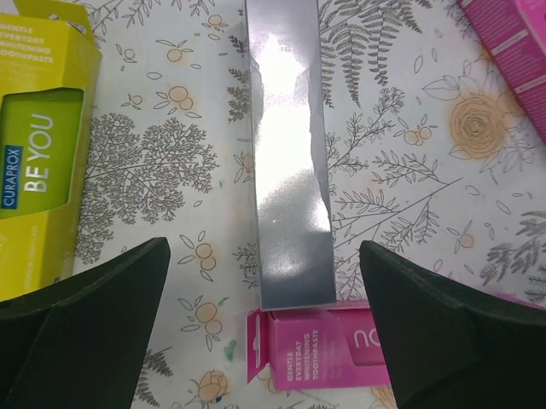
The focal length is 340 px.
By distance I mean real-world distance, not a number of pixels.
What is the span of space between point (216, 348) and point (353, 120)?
163 mm

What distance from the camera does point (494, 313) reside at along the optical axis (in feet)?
0.228

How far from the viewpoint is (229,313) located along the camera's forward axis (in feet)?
0.655

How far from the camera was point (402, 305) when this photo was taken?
0.103 meters

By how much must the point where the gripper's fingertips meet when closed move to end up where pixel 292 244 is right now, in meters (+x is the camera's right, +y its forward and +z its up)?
(0.014, 0.014, 0.000)

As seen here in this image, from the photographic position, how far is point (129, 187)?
0.196 metres

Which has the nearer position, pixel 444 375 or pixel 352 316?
pixel 444 375

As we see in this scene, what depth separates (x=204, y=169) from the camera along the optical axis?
201 millimetres

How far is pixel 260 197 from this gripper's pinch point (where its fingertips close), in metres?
0.026

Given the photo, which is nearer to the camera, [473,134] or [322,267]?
[322,267]

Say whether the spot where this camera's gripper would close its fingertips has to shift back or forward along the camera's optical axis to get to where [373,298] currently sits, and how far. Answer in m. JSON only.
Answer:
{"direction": "back", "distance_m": 0.019}

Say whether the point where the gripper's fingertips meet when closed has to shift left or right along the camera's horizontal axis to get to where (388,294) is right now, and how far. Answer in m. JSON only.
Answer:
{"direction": "right", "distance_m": 0.043}

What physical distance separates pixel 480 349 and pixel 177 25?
0.219 metres

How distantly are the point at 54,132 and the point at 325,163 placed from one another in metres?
0.141

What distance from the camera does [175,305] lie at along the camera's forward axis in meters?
0.196

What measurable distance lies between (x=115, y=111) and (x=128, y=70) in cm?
2.6

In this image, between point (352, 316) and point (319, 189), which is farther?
point (352, 316)

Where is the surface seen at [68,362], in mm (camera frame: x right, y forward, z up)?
(-45, 76, -36)

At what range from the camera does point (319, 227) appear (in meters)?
0.165

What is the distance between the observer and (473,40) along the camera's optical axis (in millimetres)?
223

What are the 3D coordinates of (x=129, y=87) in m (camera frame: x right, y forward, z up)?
(-0.082, 0.198, 0.072)

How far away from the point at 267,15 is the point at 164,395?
8.48 inches

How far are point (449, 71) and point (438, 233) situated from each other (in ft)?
0.354

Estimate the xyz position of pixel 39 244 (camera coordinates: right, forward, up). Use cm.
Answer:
(-10.9, 15.9, -1.8)

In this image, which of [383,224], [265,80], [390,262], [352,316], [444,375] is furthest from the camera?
[383,224]

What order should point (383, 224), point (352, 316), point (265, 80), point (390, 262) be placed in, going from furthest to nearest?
point (383, 224)
point (352, 316)
point (265, 80)
point (390, 262)

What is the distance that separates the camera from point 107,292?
94 mm
